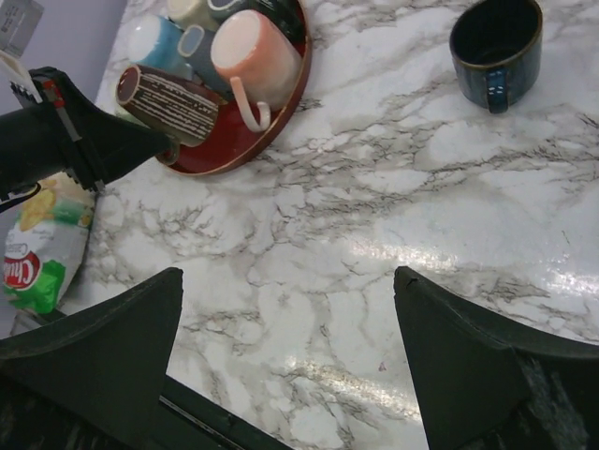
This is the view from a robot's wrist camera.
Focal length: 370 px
To push the handle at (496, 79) off the nearer of the photo's left and right edges, which side of it do I poke, right or left?
=> left
To set a cup at the far left of the pair in the image, next to which object should it go, the blue-grey mug at (496, 37) or the pink mug at (253, 55)?
=> the pink mug
Passing an item from the spot of the handle to the spot of the pink mug at (253, 55), which image direction does it move: left or right?
=> left
